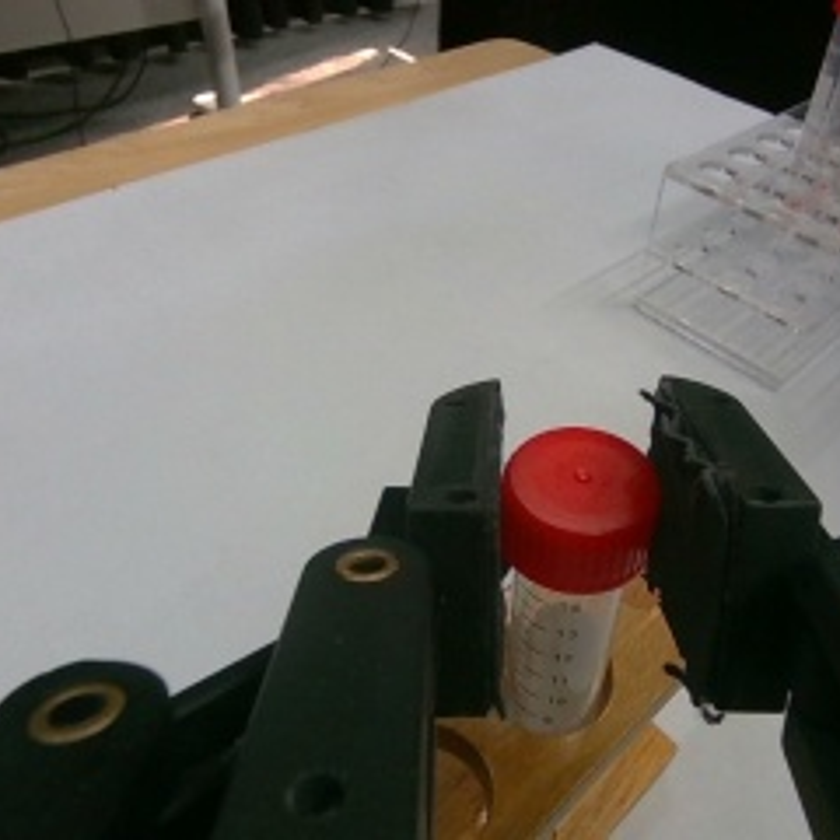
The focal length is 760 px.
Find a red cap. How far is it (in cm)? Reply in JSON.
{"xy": [582, 495], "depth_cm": 8.8}
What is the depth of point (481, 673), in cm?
7.8
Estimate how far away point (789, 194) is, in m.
0.303
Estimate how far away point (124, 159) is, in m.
0.462
